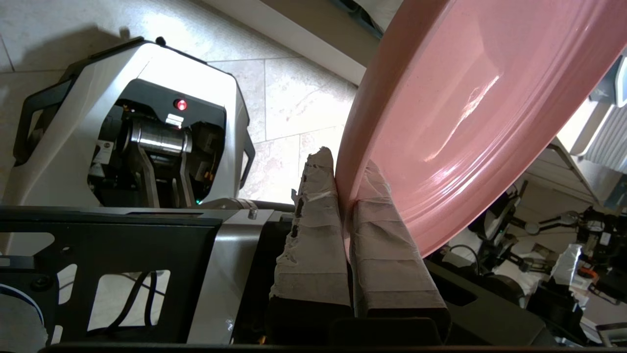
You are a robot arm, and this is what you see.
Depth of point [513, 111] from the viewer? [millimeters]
196 millimeters
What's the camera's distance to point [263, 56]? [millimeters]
1170 millimeters
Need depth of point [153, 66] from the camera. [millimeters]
774 millimeters
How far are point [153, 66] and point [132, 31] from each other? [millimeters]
243 millimeters
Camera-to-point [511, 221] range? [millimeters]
2934 millimeters
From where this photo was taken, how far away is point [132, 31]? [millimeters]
907 millimeters
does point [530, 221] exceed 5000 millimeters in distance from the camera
no
